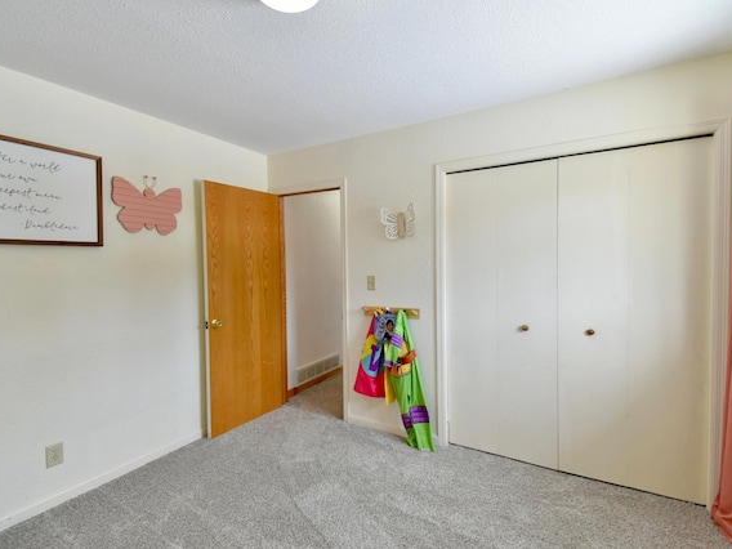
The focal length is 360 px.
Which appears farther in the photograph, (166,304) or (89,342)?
(166,304)

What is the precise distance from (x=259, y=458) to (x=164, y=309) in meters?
1.18

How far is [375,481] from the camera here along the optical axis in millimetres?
2101

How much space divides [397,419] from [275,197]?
210cm

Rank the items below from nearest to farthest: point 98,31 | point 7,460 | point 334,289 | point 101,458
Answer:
point 98,31 → point 7,460 → point 101,458 → point 334,289

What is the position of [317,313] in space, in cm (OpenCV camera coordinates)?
(-52, 43, 395)

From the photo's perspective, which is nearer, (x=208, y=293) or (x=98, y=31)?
(x=98, y=31)

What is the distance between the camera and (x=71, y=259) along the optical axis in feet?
6.76

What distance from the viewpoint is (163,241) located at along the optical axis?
2.49 metres

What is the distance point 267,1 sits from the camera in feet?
4.22

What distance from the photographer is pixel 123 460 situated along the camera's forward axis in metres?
2.27

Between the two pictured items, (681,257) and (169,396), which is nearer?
(681,257)

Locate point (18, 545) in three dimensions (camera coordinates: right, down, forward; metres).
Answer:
(-1.59, 1.24, 1.70)

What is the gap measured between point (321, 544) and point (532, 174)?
2.25 meters

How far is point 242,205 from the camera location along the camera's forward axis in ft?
9.46

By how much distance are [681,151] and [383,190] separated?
5.63ft

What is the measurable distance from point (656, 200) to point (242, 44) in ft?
7.11

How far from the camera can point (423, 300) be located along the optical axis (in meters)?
2.54

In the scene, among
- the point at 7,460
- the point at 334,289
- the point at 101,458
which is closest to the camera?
the point at 7,460

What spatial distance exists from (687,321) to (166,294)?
3.09 m

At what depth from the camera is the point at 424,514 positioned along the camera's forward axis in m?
1.80

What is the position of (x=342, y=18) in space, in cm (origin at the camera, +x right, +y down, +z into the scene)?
(-9, -102, 144)

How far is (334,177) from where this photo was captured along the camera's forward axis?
2.90 meters
